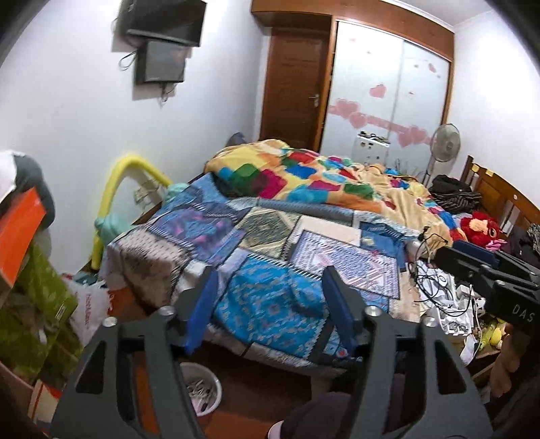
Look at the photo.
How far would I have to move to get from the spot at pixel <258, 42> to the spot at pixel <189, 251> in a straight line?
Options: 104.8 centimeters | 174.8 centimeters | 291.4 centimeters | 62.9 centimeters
291.4 centimeters
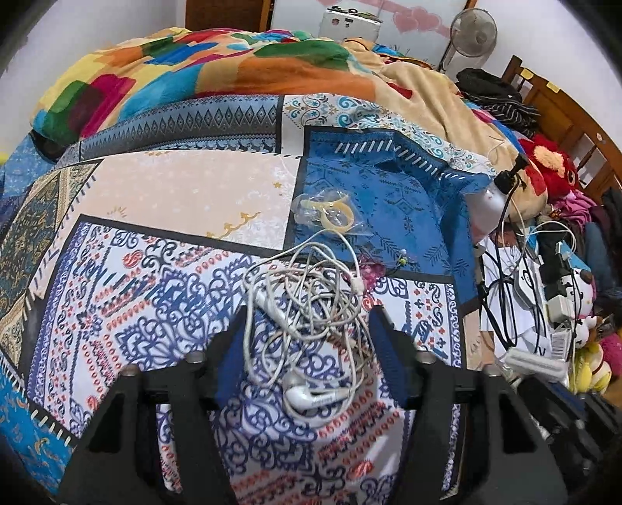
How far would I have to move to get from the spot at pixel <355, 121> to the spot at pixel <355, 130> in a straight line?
1.2 centimeters
